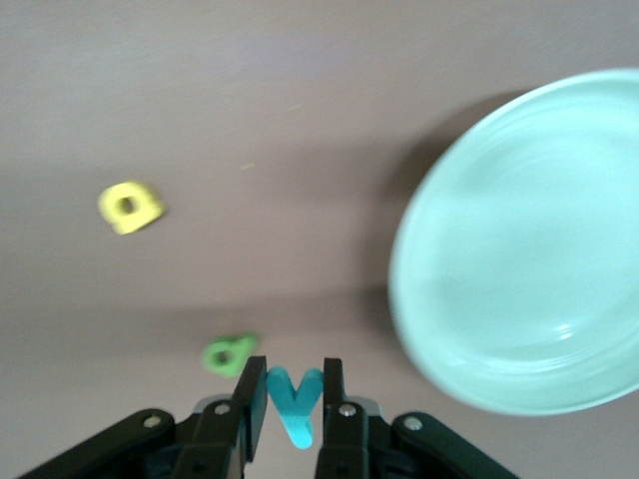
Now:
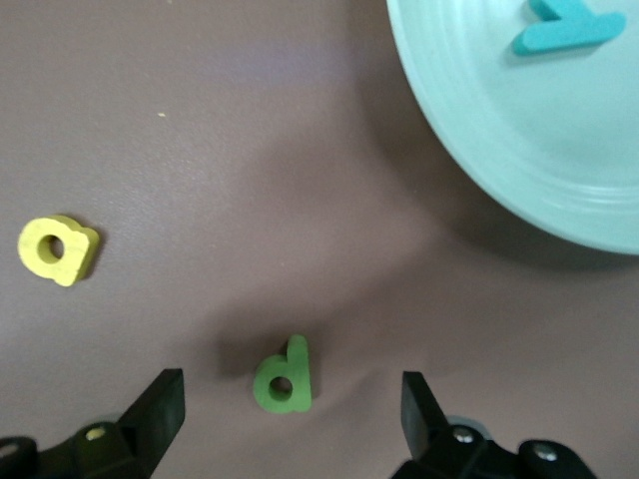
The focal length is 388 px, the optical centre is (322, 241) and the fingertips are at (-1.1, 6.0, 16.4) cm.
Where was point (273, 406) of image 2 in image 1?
[209, 367]
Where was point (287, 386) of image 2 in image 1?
[226, 357]
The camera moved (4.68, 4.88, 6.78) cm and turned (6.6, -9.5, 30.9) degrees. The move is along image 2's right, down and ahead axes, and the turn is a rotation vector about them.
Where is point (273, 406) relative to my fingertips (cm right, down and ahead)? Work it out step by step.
Match in image 1: (209, 367)
Lens distortion: small
Without the rotation = (209, 367) rotated by (-6.6, 9.5, -30.9) degrees = (363, 439)
Parallax in x = 363 - 273 = 90 px
Pixels from centre = 363 - 322 = 41 px
Depth = (focal length · move right - pixels from centre · move ahead) / parallax = (388 · 4.68 - 41 · 6.78) / 90 = (1815.84 - 277.98) / 90 = 1537.86 / 90 = 17.1 cm
Right of the camera = (x - centre x) · depth / focal length = (273 - 322) · 17.1 / 388 = -2.2 cm
Down from the camera = (y - centre y) · depth / focal length = (406 - 241) · 17.1 / 388 = 7.3 cm
From the fingertips = (right, down, depth) - fingertips = (-2.2, 7.3, 17.1) - (-1.1, 6.0, 16.4) = (-1.1, 1.3, 0.7) cm
If I closed now, would that point be between the fingertips? maybe
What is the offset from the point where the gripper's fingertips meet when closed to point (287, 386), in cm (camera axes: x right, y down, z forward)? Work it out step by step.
Match in image 1: (226, 357)
Lens distortion: small
Without the rotation = (226, 357) rotated by (-6.6, 9.5, -30.9) degrees = (373, 421)
Parallax in x = 373 - 287 = 86 px
Pixels from centre = 373 - 322 = 51 px
Depth = (focal length · move right - pixels from centre · move ahead) / parallax = (388 · 4.68 - 51 · 6.78) / 86 = (1815.84 - 345.78) / 86 = 1470.06 / 86 = 17.1 cm
Right of the camera = (x - centre x) · depth / focal length = (287 - 322) · 17.1 / 388 = -1.5 cm
Down from the camera = (y - centre y) · depth / focal length = (386 - 241) · 17.1 / 388 = 6.4 cm
From the fingertips = (right, down, depth) - fingertips = (-1.5, 6.4, 17.1) - (-1.1, 6.0, 16.4) = (-0.4, 0.4, 0.7) cm
If I closed now, would that point be between the fingertips? maybe
